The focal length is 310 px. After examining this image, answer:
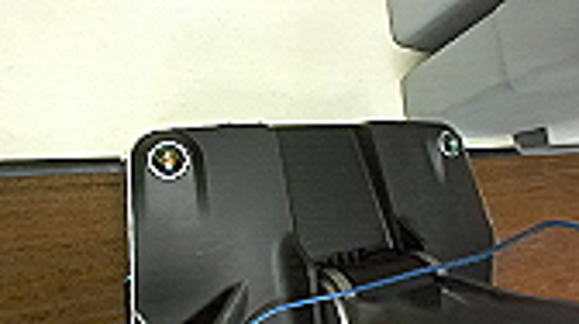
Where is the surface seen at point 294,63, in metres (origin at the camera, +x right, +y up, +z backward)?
(0.015, 0.278, -0.883)

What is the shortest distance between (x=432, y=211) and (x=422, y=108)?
1.430ft

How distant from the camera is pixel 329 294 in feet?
1.289

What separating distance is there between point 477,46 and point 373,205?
0.469 m

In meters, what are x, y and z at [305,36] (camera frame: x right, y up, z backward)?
(0.046, 0.369, -0.917)

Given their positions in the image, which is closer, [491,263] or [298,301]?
[298,301]

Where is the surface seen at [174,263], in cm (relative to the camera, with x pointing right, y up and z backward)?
(-15.5, -13.7, -42.1)

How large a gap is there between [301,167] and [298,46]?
1.596ft

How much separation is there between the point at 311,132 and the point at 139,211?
0.322 metres

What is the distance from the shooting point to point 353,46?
954mm

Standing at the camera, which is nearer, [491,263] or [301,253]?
[301,253]

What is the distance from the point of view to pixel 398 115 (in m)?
0.951

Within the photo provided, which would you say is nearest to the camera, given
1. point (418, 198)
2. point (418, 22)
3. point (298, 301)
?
point (298, 301)

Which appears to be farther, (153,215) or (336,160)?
(336,160)

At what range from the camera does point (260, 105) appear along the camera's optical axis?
81.8 centimetres

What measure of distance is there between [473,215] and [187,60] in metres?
0.735

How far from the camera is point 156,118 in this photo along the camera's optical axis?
0.732 m

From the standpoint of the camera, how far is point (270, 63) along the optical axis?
0.857m

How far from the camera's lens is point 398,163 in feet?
1.921

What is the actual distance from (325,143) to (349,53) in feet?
1.551

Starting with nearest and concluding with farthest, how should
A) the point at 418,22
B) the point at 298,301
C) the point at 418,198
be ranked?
the point at 298,301 < the point at 418,198 < the point at 418,22

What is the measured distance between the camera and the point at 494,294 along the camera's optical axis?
27.7 cm

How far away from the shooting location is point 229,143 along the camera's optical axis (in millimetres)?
491
